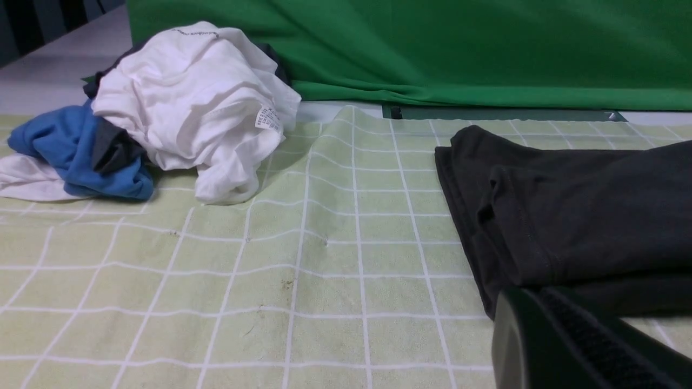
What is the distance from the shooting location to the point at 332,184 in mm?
449

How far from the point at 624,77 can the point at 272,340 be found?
575mm

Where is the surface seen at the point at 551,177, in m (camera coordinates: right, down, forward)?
(0.169, -0.019, 0.406)

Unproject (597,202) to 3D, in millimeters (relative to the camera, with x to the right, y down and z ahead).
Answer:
(183, 1, 360)

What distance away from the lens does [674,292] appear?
31.4cm

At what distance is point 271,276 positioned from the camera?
0.343 metres

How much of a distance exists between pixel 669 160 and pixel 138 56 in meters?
0.498

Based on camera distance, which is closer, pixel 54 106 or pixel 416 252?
pixel 416 252

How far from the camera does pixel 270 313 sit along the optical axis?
317 mm

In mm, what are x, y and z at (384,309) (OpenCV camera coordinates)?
(24, 73, 324)

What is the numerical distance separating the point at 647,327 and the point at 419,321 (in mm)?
149

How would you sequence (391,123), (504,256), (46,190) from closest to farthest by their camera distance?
1. (504,256)
2. (46,190)
3. (391,123)

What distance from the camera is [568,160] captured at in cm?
49.4

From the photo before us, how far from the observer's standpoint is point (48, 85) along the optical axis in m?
0.664

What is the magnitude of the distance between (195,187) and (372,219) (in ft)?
0.499

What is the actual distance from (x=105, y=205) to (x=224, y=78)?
15.3 cm

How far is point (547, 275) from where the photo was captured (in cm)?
30.8

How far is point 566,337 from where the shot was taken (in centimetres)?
9.3

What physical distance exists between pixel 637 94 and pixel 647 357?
2.153 feet

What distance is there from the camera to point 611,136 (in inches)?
22.03

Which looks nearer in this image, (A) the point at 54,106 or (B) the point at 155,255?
(B) the point at 155,255

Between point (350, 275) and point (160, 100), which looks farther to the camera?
point (160, 100)

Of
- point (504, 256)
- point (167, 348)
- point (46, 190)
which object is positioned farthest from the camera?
point (46, 190)
